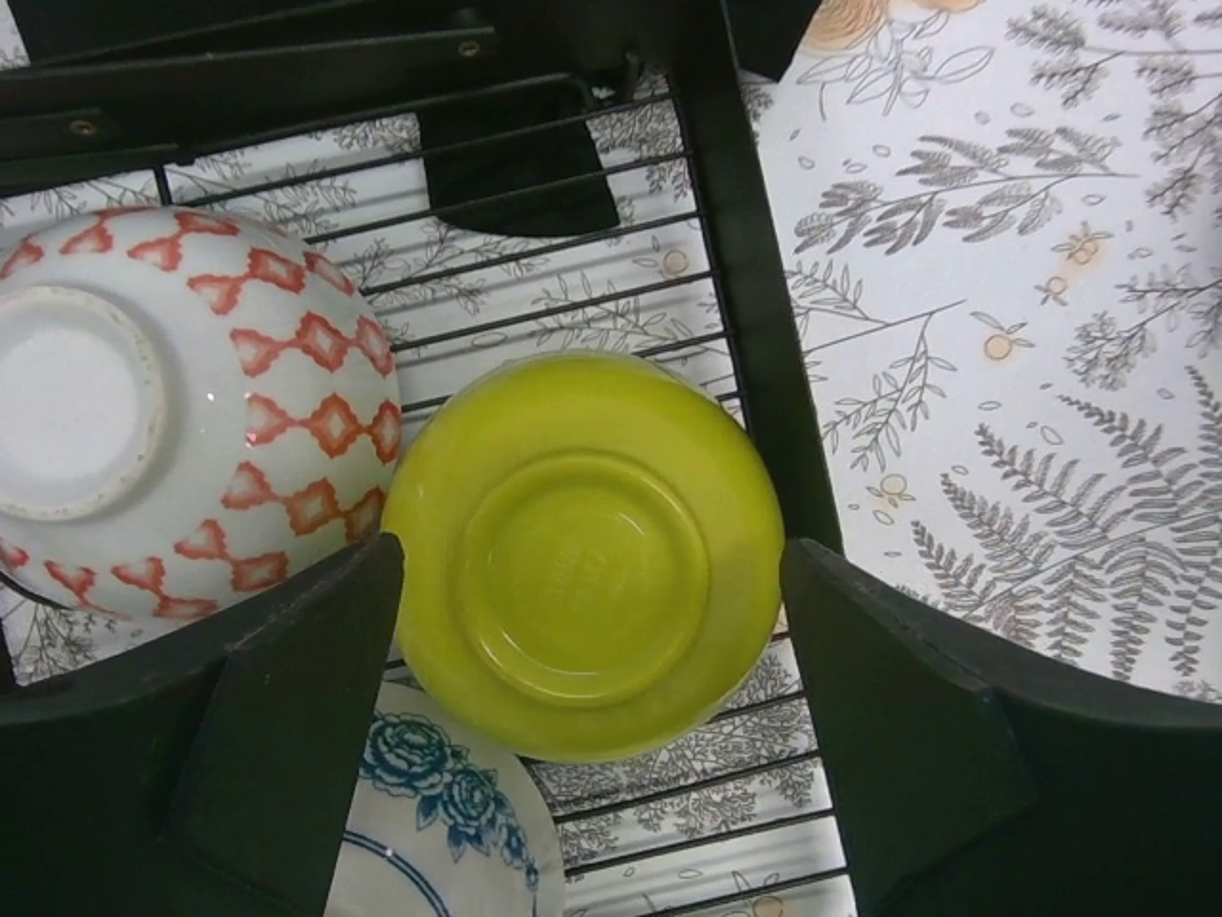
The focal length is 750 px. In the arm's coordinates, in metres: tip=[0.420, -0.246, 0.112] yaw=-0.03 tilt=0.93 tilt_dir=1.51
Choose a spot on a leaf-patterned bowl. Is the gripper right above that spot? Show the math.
Leaf-patterned bowl: at (451, 831)
Where the gripper would land: (588, 554)
Offset right in the image: about -0.031 m
Offset up in the image: about -0.068 m
Image right, in the arm's axes = (cos(yaw), sin(yaw)) = (cos(-0.03), sin(-0.03)) = (1.000, -0.030)
Image up, in the arm's axes = (-sin(yaw), cos(yaw)) = (0.030, 1.000)
Move = offset right * image right + offset up * image up = -0.031 * (1.000, -0.030) + (-0.068) * (0.030, 1.000) = (-0.033, -0.067) m
Goal = tip + move = (0.420, -0.246) + (-0.033, -0.067) = (0.387, -0.313) m
Distance to move = sqrt((-0.033)^2 + (-0.067)^2) = 0.075 m
Lined up (within 0.02 m)? 0.075 >= 0.02, so no
